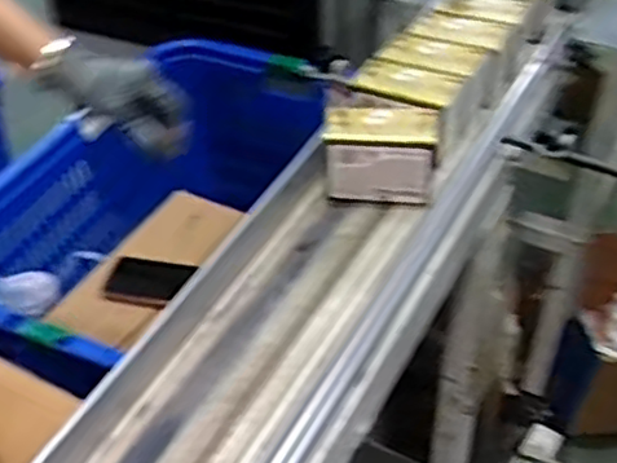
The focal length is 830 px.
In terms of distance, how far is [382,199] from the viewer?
3.085 feet

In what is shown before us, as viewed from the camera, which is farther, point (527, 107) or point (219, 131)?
point (219, 131)

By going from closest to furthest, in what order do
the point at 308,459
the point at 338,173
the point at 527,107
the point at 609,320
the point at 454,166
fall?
the point at 308,459 → the point at 338,173 → the point at 454,166 → the point at 527,107 → the point at 609,320

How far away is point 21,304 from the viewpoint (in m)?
1.104

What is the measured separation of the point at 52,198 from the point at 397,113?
2.020 ft

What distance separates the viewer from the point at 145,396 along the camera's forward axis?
2.427ft

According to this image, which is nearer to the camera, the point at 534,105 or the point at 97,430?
the point at 97,430

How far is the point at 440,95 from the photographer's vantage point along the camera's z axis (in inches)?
38.80

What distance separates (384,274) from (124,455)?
0.314m

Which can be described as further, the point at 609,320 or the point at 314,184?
the point at 609,320

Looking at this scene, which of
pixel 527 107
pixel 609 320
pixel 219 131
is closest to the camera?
pixel 527 107

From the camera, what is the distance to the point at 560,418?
1.691 m

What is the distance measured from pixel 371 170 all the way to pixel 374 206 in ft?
0.161

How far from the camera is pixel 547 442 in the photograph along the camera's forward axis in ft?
5.418

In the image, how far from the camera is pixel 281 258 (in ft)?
2.785

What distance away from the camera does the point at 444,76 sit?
1008 mm

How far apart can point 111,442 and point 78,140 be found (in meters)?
0.710

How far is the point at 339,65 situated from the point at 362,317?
0.427 metres

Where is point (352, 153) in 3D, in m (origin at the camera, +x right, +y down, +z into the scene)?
(0.048, -0.085, 0.905)

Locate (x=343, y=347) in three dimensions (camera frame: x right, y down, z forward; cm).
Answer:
(3.3, 10.9, 78.6)

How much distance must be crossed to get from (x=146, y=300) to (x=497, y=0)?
25.48 inches

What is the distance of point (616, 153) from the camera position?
1.806 m

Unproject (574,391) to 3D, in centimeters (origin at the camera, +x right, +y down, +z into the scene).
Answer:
(53.1, 31.8, 166.4)
